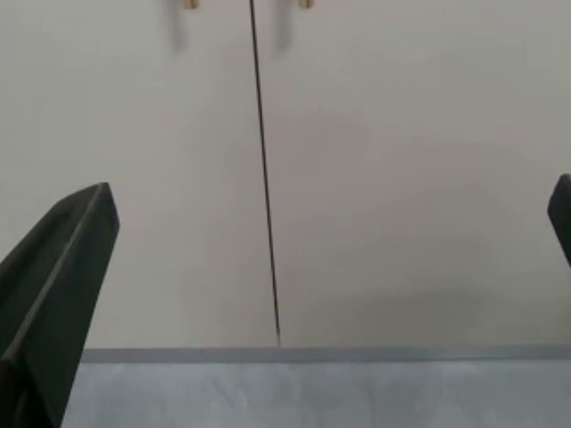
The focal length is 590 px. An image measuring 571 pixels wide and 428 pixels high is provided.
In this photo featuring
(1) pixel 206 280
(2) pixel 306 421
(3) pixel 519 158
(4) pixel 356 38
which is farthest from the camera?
(2) pixel 306 421

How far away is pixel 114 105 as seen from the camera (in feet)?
1.575

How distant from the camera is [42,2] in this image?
422 millimetres

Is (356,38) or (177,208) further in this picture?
(177,208)

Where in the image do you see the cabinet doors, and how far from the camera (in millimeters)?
[248, 109], 483 millimeters

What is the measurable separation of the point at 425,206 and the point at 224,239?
19.6 centimetres

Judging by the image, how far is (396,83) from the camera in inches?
18.39

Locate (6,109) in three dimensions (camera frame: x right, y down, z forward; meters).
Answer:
(-0.228, -0.085, 0.480)

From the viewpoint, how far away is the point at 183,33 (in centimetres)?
43.9

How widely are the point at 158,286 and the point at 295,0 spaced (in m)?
0.338

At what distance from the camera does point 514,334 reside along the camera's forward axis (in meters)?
0.686

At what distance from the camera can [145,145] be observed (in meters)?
0.506

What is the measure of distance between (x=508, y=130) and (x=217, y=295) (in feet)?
1.107

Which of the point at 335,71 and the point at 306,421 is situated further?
the point at 306,421

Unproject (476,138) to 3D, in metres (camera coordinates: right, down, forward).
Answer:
(0.162, -0.065, 0.502)

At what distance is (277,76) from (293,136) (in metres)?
0.058

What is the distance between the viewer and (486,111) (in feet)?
1.588

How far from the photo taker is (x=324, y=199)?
54.8 cm
